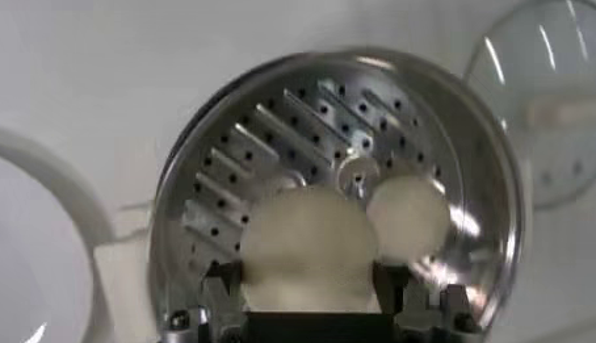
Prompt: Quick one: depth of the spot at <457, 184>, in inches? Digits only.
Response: 15.8

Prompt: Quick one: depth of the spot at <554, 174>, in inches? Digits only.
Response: 24.2

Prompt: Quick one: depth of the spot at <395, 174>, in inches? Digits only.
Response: 15.4

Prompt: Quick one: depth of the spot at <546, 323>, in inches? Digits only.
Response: 26.5

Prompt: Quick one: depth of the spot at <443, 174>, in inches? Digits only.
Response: 15.8

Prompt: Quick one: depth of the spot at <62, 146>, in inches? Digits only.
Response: 17.7

